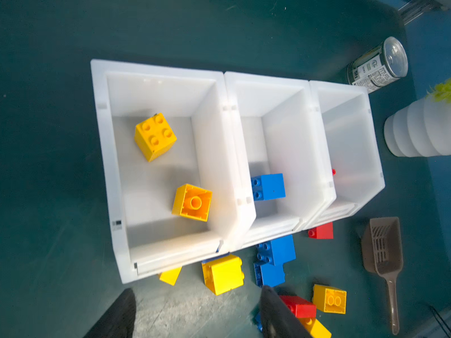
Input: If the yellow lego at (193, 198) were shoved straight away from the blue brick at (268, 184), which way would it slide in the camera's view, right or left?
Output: left
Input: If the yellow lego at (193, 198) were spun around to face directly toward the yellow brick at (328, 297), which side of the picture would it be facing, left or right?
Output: right
